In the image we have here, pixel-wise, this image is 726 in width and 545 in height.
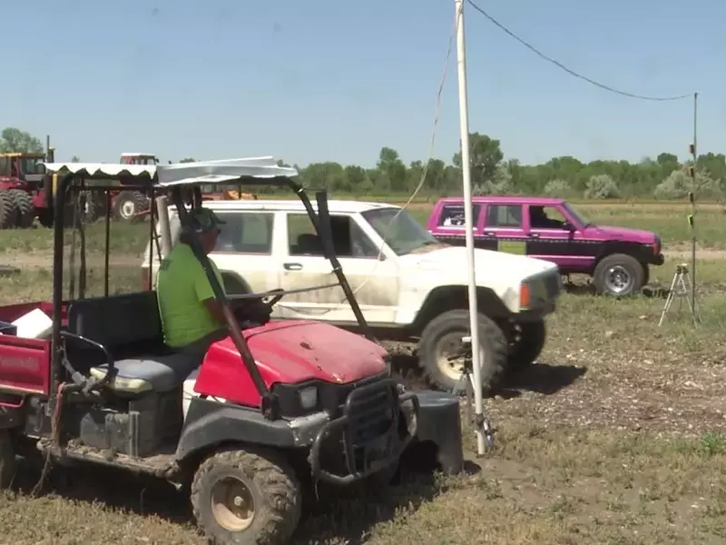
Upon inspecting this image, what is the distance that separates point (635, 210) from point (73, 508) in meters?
46.9

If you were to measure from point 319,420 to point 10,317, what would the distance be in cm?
307

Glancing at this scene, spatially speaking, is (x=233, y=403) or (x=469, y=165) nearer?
(x=233, y=403)

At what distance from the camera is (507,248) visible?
53.7 feet

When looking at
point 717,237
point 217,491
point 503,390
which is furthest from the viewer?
point 717,237

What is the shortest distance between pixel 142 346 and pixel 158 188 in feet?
3.51

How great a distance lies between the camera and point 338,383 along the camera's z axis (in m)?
5.29

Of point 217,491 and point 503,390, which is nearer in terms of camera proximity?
point 217,491

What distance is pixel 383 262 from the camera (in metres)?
9.42

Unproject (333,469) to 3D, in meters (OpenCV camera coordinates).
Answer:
(-0.16, 1.03, 5.24)

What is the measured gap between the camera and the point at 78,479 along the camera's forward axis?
6.44 meters

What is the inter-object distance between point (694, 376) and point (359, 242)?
355 cm

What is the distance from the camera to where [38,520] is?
5.66 meters

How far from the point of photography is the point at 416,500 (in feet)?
19.6

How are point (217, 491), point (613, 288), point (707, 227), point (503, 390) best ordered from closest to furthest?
1. point (217, 491)
2. point (503, 390)
3. point (613, 288)
4. point (707, 227)

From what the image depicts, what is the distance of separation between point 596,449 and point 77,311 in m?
3.71

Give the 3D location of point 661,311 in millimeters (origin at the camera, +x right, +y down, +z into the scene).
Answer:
(4160, 538, 13994)

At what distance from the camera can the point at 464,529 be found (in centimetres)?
555

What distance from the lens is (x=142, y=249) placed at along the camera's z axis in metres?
6.78

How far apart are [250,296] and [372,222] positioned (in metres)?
4.01

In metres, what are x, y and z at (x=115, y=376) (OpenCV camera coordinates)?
(-1.36, 0.57, 5.47)

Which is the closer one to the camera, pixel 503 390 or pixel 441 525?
pixel 441 525

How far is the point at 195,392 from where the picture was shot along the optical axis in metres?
5.40
